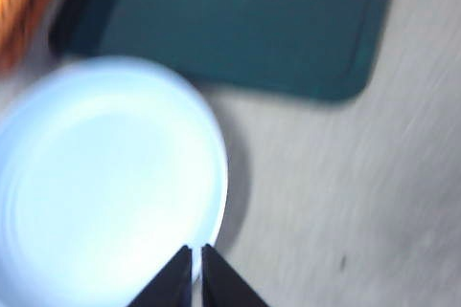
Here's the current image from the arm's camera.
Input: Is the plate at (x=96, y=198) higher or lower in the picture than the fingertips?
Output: higher
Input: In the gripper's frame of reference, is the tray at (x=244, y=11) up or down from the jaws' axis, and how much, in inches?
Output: 2.1 inches up
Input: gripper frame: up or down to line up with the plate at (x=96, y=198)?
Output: down
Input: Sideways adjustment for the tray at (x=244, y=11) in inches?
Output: 1.5 inches right
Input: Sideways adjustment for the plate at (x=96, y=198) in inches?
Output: 2.9 inches left
